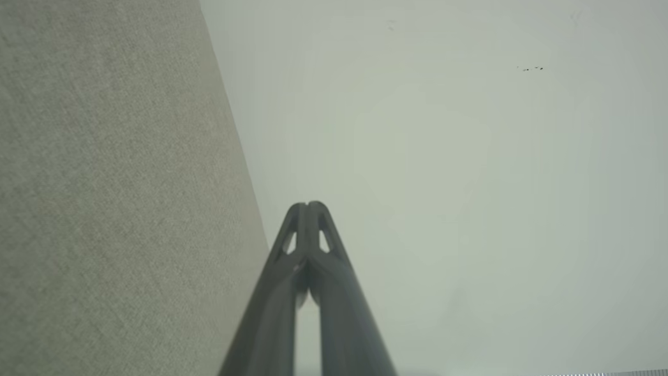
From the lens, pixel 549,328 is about 97 cm away.
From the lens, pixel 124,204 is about 19 cm away.
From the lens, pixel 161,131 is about 24 cm away.
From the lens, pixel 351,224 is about 80 cm away.
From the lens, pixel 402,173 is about 71 cm away.
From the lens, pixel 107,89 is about 19 cm away.
